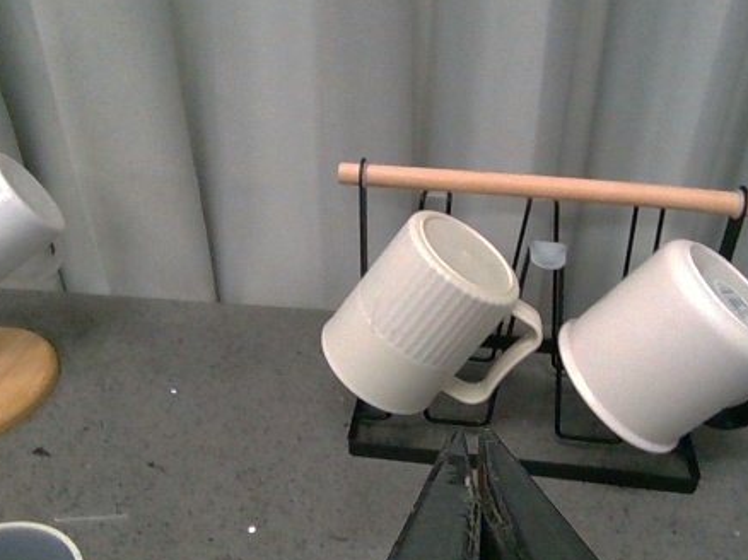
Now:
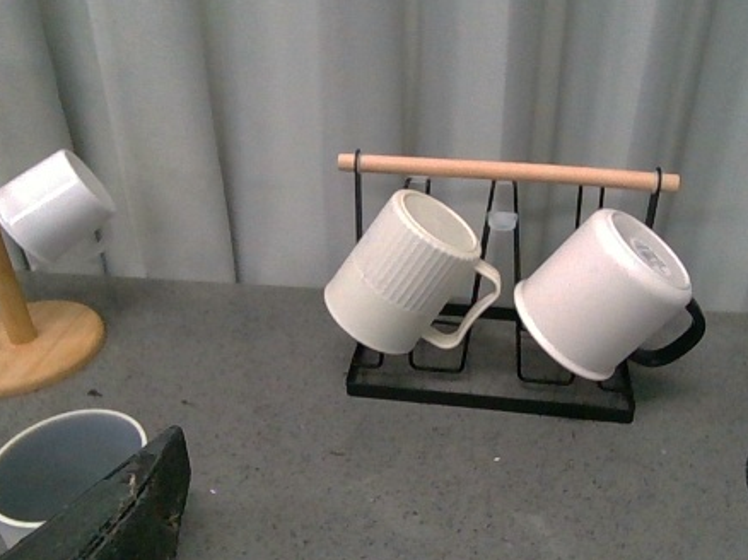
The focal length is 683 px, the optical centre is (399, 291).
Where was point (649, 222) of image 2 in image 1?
[728, 254]
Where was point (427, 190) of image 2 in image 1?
[448, 207]
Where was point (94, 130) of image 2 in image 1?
[42, 122]
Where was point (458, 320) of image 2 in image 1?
[484, 357]
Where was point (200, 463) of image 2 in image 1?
[169, 553]
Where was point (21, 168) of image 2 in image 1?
out of view
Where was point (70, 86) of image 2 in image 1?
[11, 70]
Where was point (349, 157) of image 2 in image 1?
[352, 168]
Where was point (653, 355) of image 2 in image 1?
[727, 416]
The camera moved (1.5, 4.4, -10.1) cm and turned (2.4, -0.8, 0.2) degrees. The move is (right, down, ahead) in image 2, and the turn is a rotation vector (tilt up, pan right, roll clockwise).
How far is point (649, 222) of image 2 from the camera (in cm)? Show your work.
Match in image 1: (728, 254)
Lens distortion: small
With the camera's turn undone = (728, 254) rotated by (-2.4, 0.8, -0.2) degrees = (739, 281)
Disparity in x = 739 - 649 = 90 px
Pixels from centre = 739 - 399 = 340 px
Depth = (focal length * move right - pixels from centre * move ahead) / disparity = (683 * 1.5 - 340 * (-10.1)) / 90 = (1024.5 - (-3434)) / 90 = 4458.5 / 90 = 49.5 cm
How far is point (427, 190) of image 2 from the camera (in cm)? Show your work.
Match in image 1: (448, 207)
Lens distortion: small
With the camera's turn undone = (448, 207) rotated by (-2.4, 0.8, -0.2) degrees = (457, 236)
Disparity in y = 236 - 190 = 46 px
Pixels from centre = 236 - 291 = -55 px
Depth = (focal length * move down - pixels from centre * move ahead) / disparity = (683 * 4.4 - (-55) * (-10.1)) / 46 = (3005.2 - 555.5) / 46 = 2449.7 / 46 = 53.3 cm
